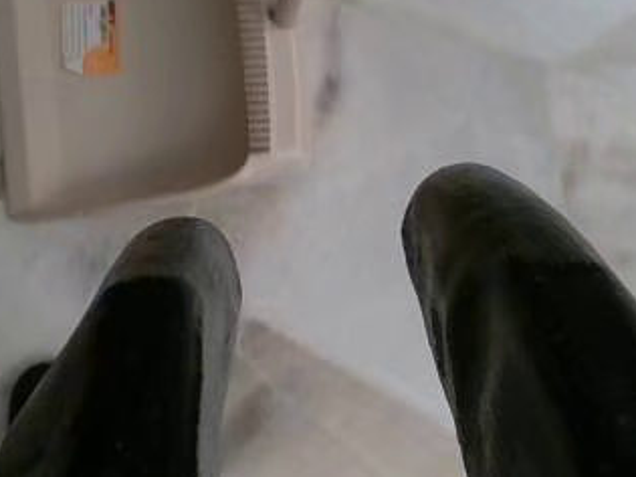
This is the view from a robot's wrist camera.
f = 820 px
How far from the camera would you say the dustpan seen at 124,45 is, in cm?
around 63.5 cm
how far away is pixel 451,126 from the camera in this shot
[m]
around 0.708 m
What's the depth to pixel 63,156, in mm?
around 625 mm
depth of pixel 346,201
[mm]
around 683 mm
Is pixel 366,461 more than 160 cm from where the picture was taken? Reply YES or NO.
NO
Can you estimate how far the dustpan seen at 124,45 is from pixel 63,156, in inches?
around 4.0 in
